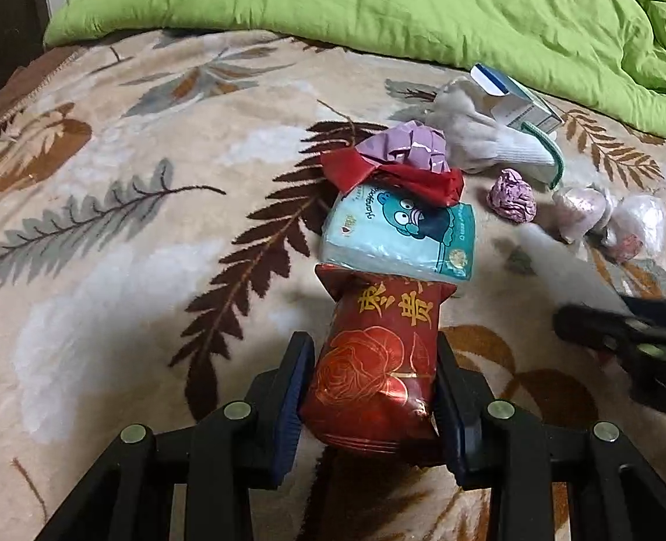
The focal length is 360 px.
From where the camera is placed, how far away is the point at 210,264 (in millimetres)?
171

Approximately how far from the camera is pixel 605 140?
297 millimetres

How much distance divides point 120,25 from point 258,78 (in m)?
0.275

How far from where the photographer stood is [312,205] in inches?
7.99

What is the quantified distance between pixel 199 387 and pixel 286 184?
12.6 cm

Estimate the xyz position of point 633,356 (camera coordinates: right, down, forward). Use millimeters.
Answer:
(106, 33, 93)

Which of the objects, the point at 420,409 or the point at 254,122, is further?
the point at 254,122

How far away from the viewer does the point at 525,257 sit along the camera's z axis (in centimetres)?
19.3

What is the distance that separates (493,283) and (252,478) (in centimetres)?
15.8

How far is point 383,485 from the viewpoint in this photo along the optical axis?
0.380 feet

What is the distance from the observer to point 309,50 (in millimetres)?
344

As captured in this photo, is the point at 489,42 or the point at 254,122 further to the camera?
the point at 489,42

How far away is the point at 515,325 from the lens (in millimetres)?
164

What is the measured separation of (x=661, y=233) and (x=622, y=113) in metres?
0.294

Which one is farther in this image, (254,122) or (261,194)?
(254,122)

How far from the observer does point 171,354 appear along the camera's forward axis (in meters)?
0.141

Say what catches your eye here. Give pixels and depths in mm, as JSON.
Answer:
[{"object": "red snack packet", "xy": [381, 368], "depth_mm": 92}, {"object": "blue tissue pack", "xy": [401, 234], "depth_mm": 171}, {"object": "blue-and-white box", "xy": [518, 101], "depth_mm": 195}, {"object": "red wrapper", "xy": [401, 179], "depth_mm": 171}, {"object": "purple paper ball", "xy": [513, 197], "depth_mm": 198}, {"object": "white sock", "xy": [483, 135], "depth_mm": 200}]

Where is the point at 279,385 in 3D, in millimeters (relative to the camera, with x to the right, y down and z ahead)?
(-15, 31, 93)
